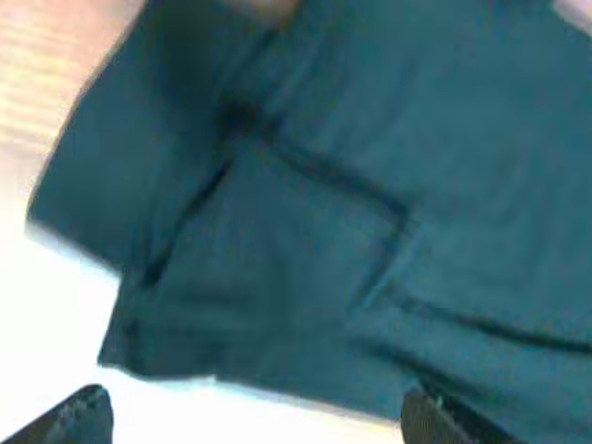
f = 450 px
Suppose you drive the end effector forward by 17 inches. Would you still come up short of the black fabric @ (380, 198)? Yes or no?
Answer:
no
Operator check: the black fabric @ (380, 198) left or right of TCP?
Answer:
Going by the photo, right.
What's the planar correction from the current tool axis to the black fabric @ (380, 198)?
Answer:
It's 3.4 inches to the right and 1.5 inches down in the gripper's frame.
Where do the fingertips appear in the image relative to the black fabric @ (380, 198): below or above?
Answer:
In the image, the fingertips are below the black fabric @ (380, 198).
